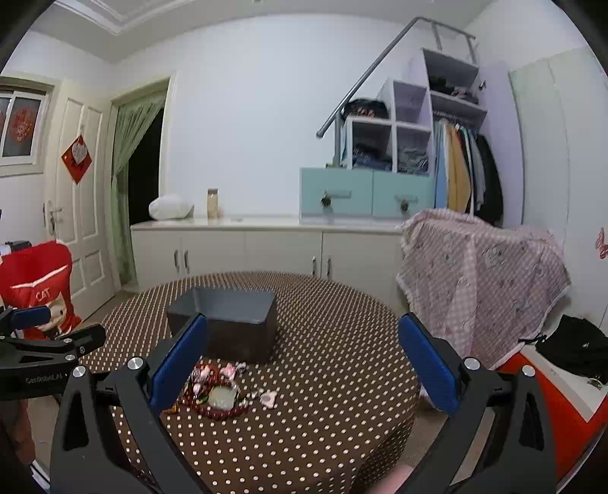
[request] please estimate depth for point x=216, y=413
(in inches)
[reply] about 7.4 in
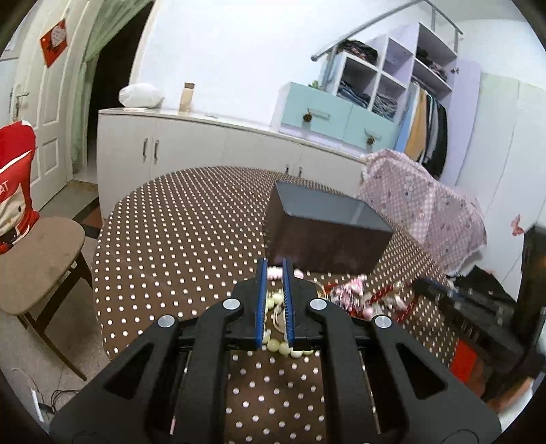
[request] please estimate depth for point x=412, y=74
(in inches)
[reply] about 43.1 in
